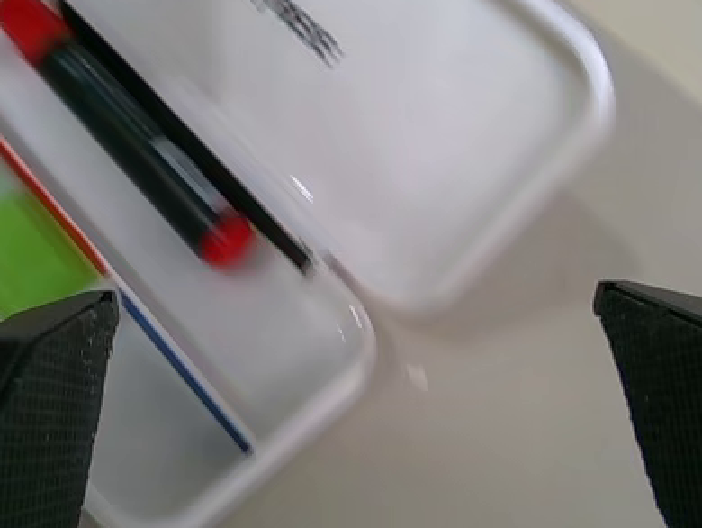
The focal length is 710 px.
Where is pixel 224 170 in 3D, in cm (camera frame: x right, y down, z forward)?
(-3.9, -2.9, 21.7)

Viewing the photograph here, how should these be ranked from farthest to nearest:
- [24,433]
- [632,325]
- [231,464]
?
1. [231,464]
2. [632,325]
3. [24,433]

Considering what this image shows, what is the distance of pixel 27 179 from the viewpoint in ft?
0.676

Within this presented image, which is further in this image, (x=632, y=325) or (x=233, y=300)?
(x=233, y=300)

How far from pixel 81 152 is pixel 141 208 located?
0.028 meters

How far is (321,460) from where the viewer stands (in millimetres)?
196

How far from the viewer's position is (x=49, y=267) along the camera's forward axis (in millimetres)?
191

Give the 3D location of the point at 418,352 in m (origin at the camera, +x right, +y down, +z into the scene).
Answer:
(0.020, 0.027, 0.219)

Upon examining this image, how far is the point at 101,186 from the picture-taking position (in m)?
0.218

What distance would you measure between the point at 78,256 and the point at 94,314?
11.0 cm

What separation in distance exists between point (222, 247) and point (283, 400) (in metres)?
0.047

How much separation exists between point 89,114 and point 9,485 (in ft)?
0.573

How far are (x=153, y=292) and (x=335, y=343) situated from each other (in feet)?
0.182

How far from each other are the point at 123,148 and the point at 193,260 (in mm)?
41

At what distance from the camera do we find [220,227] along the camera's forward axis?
207 mm

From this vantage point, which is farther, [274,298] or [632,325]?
[274,298]

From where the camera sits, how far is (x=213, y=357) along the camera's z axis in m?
0.200

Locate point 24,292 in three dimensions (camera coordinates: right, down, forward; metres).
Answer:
(-0.087, 0.008, 0.185)

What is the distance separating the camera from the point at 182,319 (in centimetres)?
20.4

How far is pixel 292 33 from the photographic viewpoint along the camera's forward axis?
19.8 centimetres

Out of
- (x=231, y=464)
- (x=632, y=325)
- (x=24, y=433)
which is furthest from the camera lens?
(x=231, y=464)

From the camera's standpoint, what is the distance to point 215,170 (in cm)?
21.8

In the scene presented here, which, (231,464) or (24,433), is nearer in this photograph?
(24,433)
